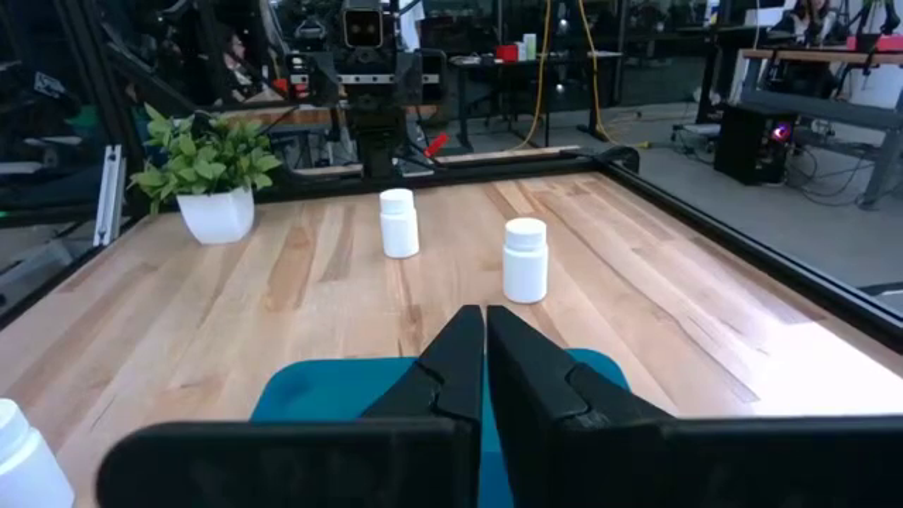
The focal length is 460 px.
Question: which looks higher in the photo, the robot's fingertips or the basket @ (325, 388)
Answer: the robot's fingertips

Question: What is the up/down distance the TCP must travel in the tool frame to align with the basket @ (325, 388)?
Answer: 4.1 inches down

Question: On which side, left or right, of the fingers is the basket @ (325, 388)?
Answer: left

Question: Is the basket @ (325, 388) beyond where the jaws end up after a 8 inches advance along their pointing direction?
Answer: no

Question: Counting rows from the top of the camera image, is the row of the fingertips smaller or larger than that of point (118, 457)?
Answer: smaller

